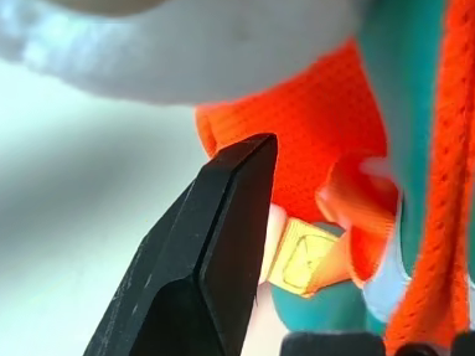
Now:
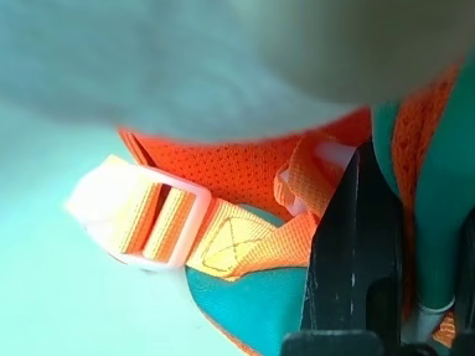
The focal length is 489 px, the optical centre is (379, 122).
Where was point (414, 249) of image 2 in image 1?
moved
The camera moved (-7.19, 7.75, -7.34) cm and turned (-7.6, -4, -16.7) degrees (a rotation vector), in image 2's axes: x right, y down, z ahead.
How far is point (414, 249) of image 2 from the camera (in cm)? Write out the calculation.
Match in image 1: it moved, so can't triangulate
Depth ~ 9.6 cm
